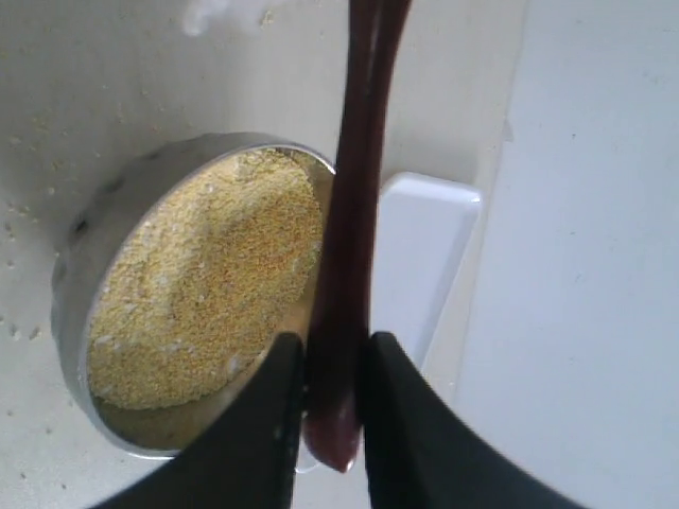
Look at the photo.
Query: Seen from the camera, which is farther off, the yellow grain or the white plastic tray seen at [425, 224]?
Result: the white plastic tray
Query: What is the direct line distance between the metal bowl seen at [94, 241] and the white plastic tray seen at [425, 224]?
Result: approximately 33.5 cm
